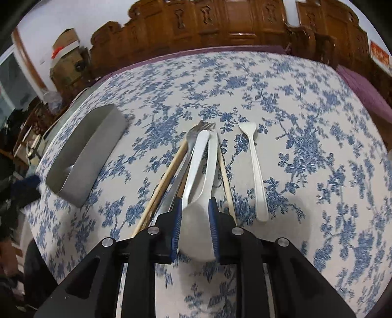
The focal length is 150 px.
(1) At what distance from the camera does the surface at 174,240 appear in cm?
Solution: The surface at 174,240 is at a depth of 7.5 cm.
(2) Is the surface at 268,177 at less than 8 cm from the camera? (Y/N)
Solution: N
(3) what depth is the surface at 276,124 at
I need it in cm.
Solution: From the viewpoint of this photo, the surface at 276,124 is 20.1 cm away.
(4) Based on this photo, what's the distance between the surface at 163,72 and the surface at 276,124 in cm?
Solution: The segment joining the surface at 163,72 and the surface at 276,124 has a length of 40.3 cm.
